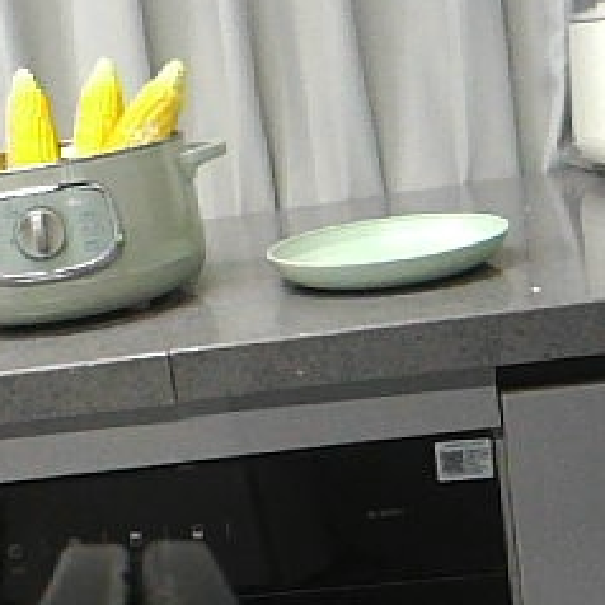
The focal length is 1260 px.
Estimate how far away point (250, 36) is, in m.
1.488
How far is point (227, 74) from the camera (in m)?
1.488
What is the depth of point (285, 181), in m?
1.536
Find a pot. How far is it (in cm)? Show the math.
Location: (77, 235)
Opposite edges: (52, 164), (75, 315)
Size in pixels = sqrt((75 - 52)**2 + (315 - 164)**2) = 153 px
Actual size ~ 12.2 cm
Distance from the camera = focal length * actual size / size in pixels = 1260 * 12.2 / 153 = 100.5 cm
